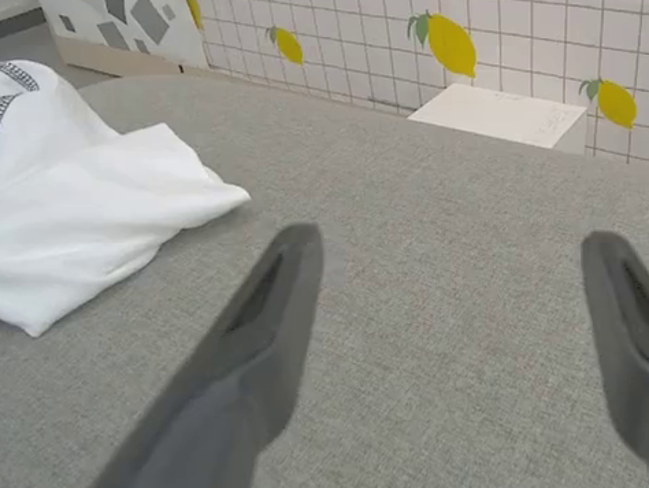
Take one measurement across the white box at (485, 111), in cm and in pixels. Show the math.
Actual size ≈ 23.0 cm
Opposite edges: (430, 100), (585, 132)
Apparent size = √((585 - 430)² + (132 - 100)²) = 158 px
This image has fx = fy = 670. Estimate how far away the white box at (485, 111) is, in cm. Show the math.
Depth = focal length × actual size / apparent size = 670 × 23.0 / 158 = 97.5 cm
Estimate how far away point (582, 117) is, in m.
0.926
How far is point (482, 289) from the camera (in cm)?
29.6
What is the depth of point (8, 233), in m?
0.296
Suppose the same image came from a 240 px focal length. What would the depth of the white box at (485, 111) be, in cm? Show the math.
Depth = focal length × actual size / apparent size = 240 × 23.0 / 158 = 34.9 cm
